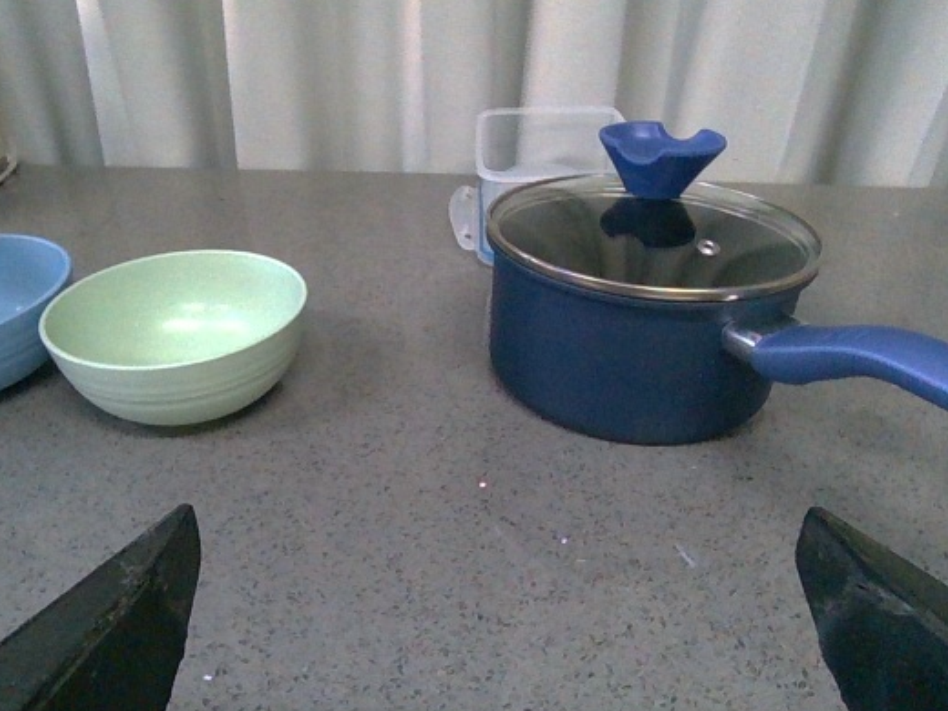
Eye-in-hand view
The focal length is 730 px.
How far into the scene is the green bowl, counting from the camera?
44.0 centimetres
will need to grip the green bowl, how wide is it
12.6 centimetres
